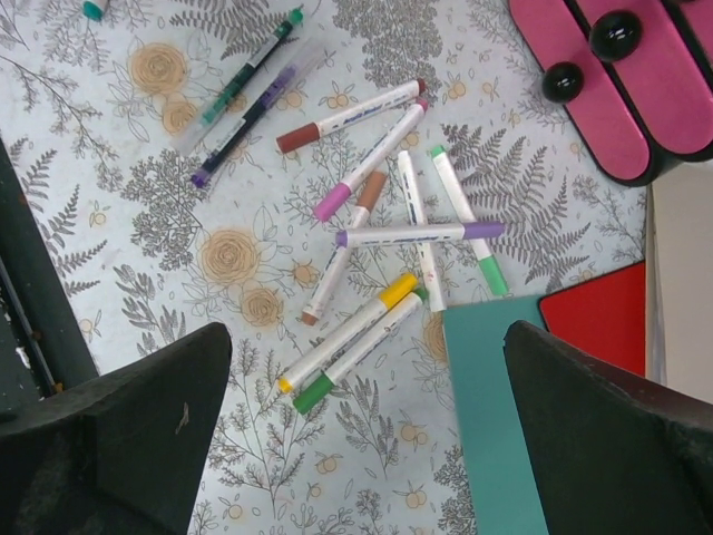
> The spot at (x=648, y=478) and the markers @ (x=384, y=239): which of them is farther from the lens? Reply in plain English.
It would be the markers @ (x=384, y=239).
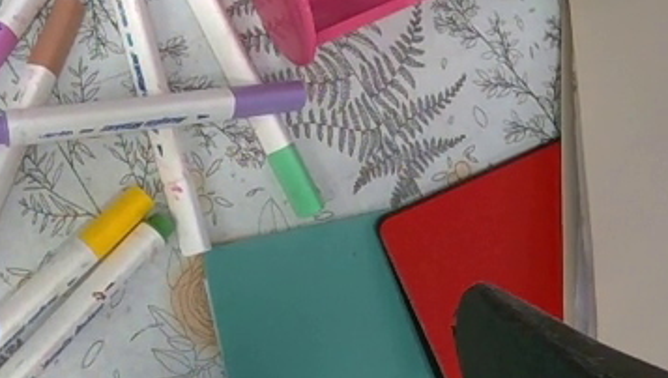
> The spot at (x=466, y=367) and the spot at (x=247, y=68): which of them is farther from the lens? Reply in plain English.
It would be the spot at (x=247, y=68).
